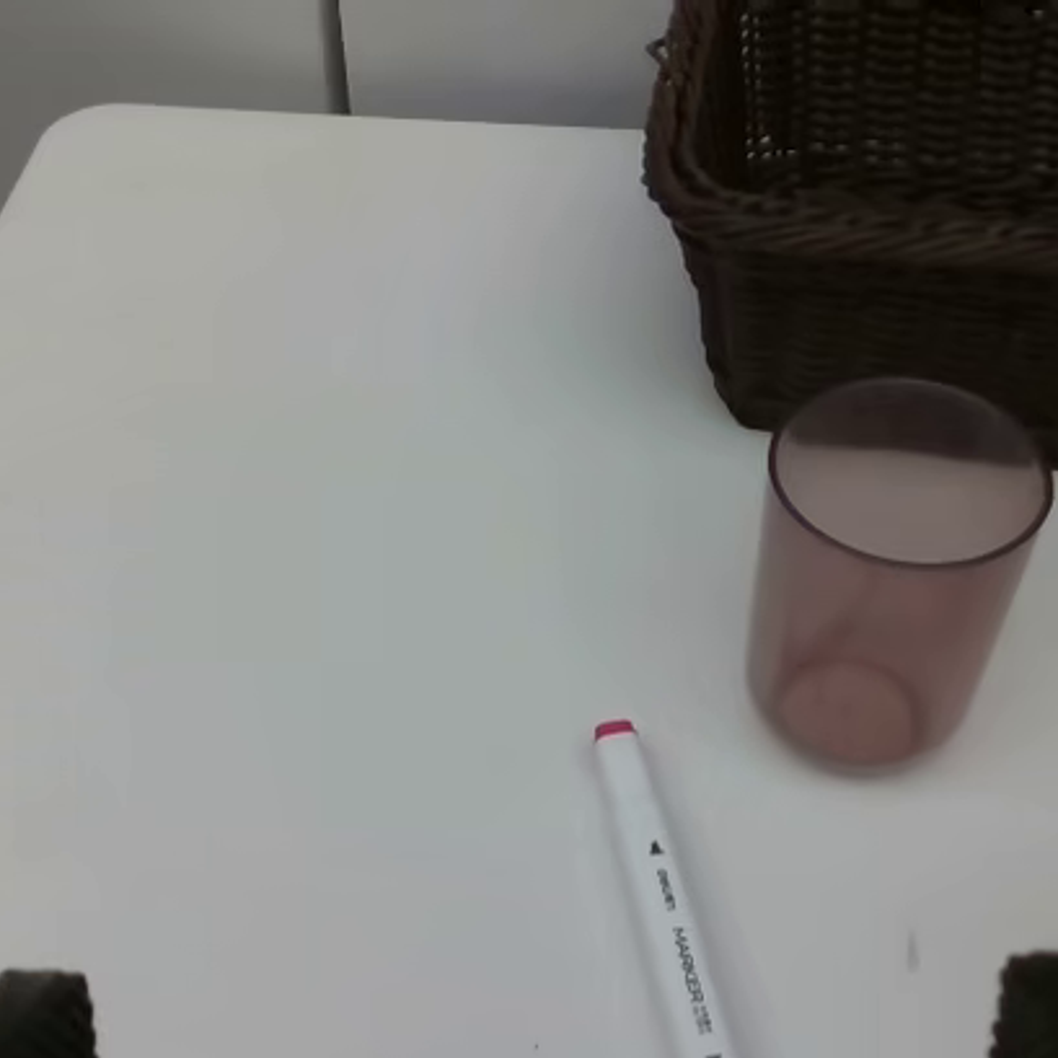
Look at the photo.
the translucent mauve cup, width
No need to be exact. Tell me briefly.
Around 6 centimetres, I'd say.
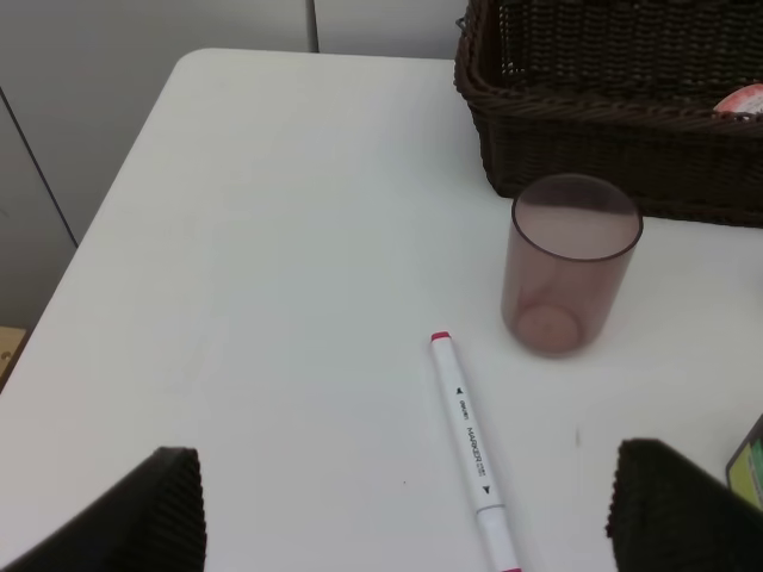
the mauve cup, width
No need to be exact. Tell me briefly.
Around 6 centimetres, I'd say.
